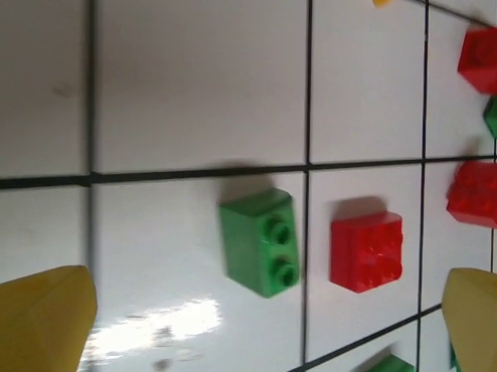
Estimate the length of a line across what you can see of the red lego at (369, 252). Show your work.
Actual size ≈ 3.6 cm
Opposite edges: (330, 252), (400, 252)
Size in the image = 400 - 330 = 70 px
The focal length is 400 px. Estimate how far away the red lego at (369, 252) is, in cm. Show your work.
Depth = focal length * actual size / size in the image = 400 * 3.6 / 70 = 20.6 cm
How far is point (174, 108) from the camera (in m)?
0.153
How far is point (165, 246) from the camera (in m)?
0.152
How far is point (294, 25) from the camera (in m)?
0.187
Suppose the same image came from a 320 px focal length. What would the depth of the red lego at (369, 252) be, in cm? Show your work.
Depth = focal length * actual size / size in the image = 320 * 3.6 / 70 = 16.5 cm
